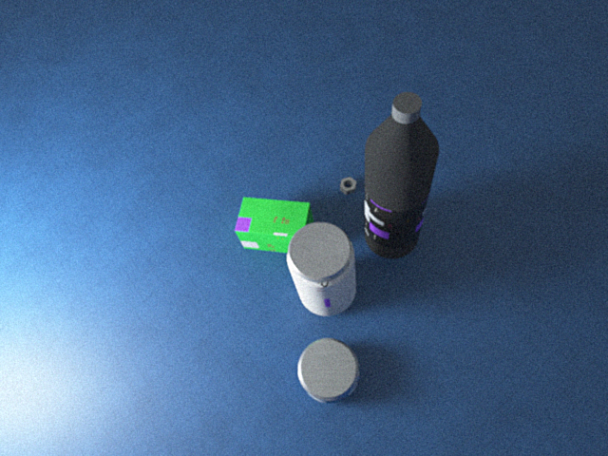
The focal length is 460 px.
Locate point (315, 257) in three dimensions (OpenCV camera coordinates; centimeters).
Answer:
(1.5, 3.8, 58.3)

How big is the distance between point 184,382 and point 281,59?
0.67 meters

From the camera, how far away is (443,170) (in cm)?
79.9

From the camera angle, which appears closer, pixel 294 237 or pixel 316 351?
pixel 294 237

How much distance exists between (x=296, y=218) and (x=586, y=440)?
1.605ft

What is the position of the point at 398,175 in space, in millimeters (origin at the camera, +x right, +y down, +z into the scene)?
(109, -61, 527)

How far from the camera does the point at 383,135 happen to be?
51.7cm

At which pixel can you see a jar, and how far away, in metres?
[323, 268], 0.575 metres

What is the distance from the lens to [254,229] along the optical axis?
71.1 centimetres

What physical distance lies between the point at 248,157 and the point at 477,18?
571mm

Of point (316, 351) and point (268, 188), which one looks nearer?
point (316, 351)

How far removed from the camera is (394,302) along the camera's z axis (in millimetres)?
701

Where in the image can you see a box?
(271, 222)

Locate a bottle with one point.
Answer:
[398,179]

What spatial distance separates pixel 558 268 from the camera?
27.39 inches

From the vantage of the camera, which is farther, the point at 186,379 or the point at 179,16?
the point at 179,16

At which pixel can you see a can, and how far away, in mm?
[329,370], 632 mm

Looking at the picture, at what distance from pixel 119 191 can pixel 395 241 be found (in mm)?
526

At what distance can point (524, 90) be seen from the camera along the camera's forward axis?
0.86m

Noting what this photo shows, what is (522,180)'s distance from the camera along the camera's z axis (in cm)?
77.2

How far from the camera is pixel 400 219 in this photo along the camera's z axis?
61.7cm
